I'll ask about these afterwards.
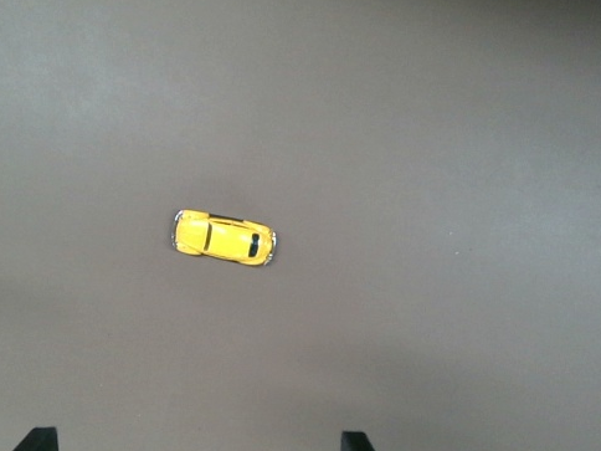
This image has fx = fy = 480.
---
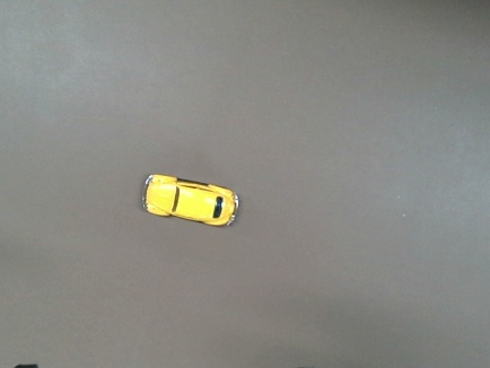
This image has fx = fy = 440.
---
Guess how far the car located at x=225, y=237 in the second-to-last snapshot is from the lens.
50.1 cm

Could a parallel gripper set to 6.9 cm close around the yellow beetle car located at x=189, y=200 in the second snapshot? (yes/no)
yes

